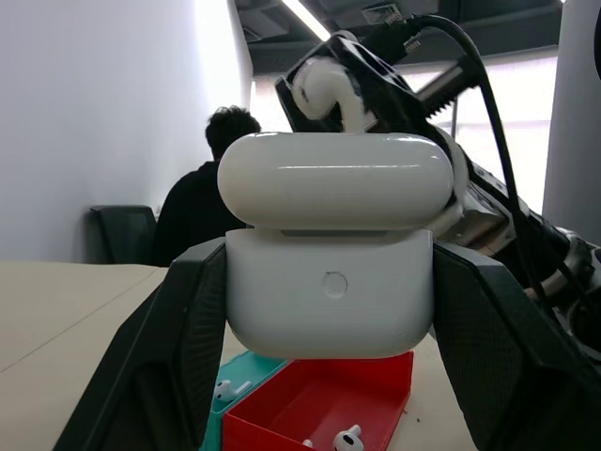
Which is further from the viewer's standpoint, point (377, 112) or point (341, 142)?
point (377, 112)

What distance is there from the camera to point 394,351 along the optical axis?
0.086 m

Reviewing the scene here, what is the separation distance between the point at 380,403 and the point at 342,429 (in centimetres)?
4.8

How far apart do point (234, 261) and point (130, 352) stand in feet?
0.111

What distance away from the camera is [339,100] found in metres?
0.184

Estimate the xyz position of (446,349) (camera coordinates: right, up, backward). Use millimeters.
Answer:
(34, -28, -84)

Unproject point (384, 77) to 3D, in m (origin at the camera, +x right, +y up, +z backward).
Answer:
(0.041, 0.072, -0.178)

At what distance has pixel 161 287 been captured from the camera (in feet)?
0.237

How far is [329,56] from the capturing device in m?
0.187

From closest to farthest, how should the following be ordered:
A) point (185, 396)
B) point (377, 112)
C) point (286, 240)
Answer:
1. point (185, 396)
2. point (286, 240)
3. point (377, 112)

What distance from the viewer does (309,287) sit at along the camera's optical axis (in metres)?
0.085

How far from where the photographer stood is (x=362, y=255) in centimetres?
8.6

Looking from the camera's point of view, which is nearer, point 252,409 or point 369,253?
point 369,253

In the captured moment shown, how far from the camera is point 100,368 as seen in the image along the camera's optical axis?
0.200 feet

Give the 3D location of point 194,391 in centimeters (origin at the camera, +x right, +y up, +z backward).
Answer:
(-1.9, -3.0, -6.7)

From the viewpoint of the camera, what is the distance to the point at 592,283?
0.249 meters

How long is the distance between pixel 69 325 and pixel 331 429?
0.344 metres

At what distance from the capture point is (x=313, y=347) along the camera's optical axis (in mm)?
86

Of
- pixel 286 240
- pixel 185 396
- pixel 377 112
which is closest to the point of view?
pixel 185 396

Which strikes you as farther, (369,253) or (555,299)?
(555,299)

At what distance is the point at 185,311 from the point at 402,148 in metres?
0.056

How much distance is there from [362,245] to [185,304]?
0.137 feet

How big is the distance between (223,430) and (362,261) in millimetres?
172
